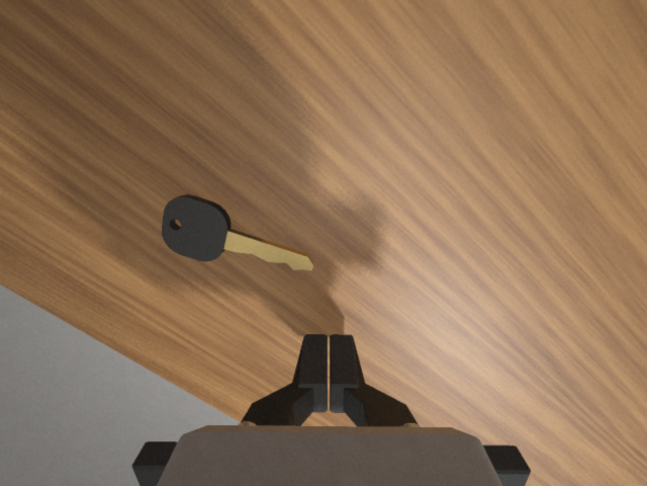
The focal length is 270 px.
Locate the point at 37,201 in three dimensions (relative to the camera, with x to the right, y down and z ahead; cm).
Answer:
(-10.1, -1.4, 9.7)

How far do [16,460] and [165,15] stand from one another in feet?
9.693

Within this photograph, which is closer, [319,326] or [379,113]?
[379,113]

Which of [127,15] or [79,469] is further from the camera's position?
[79,469]

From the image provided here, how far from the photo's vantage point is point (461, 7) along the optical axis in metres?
0.072

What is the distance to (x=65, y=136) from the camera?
8.8 cm

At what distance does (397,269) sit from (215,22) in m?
0.094

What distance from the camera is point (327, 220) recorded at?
96 mm

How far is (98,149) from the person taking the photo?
0.089 meters

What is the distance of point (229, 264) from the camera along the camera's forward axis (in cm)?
10.4

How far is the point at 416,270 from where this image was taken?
102 mm

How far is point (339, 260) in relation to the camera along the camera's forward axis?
101mm

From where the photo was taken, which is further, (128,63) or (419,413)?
(419,413)

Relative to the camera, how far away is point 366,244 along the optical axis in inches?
3.87

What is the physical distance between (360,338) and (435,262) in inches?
1.73

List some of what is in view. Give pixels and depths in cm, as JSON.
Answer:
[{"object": "key", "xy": [217, 236], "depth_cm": 9.5}]

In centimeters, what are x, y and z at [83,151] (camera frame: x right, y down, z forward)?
(-7.9, -3.0, 9.0)
